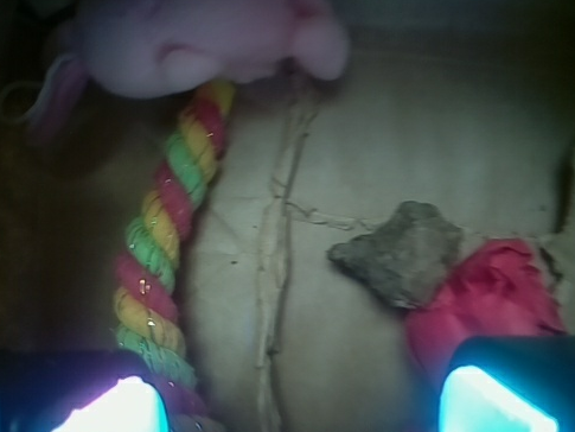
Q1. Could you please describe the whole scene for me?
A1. Several items rest on a brownish, cardboard-like surface in dim light. A pink plush-looking object is at the top, with a colourful twisted rope on the left, a thin dry twig in the middle, and a grey rock beside something red and crumpled on the right. Two brightly glowing gripper tips show at the bottom corners.

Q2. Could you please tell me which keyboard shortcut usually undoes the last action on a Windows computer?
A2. Ctrl + Z

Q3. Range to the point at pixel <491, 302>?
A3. 0.115 m.

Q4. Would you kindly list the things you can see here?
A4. Pink plush object, twisted rope, dry twig, grey rock, red crumpled item, gripper tips

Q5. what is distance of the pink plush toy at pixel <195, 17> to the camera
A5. 0.111 m.

